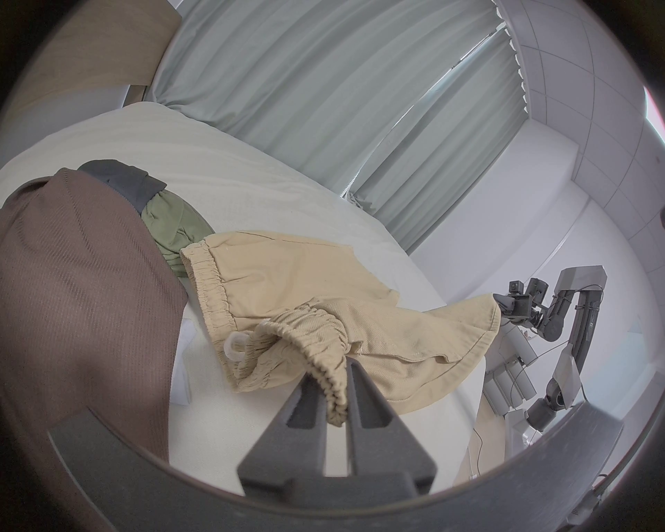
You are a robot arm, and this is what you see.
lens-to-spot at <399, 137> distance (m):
1.115
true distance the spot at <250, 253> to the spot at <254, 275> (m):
0.047
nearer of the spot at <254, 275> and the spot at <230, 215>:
spot at <254, 275>
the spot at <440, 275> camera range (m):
1.983
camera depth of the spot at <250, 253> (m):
0.240
